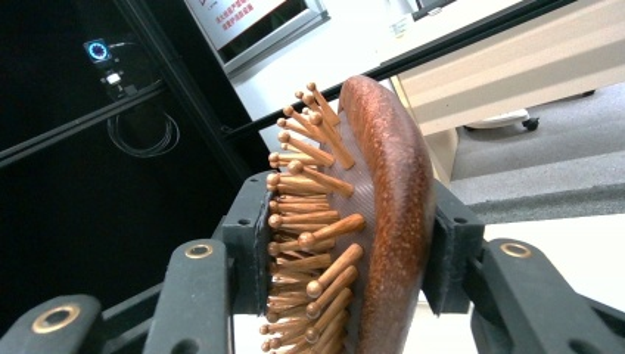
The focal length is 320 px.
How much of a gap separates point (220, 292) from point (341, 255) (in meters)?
0.033

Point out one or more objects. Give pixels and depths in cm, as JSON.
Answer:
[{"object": "brush", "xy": [386, 207], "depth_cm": 7.0}]

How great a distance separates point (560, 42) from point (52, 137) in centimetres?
162.5

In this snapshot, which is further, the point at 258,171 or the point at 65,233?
the point at 258,171

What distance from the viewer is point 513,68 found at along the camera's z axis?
3.508ft

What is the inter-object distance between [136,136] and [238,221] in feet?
4.624

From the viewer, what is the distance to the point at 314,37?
127.0 centimetres

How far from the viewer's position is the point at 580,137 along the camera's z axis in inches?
51.84

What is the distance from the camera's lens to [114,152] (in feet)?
4.017

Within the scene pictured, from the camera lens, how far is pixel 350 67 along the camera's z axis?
1269 mm

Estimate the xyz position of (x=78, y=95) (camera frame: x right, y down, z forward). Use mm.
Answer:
(-838, -294, 1144)

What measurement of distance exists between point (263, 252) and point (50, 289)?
4.267 feet

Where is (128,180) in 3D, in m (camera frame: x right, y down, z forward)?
(-0.718, 0.016, 1.253)

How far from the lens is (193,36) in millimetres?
1286

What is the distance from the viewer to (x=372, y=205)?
0.269ft

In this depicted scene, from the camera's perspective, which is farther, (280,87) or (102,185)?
(280,87)

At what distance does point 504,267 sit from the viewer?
0.221ft
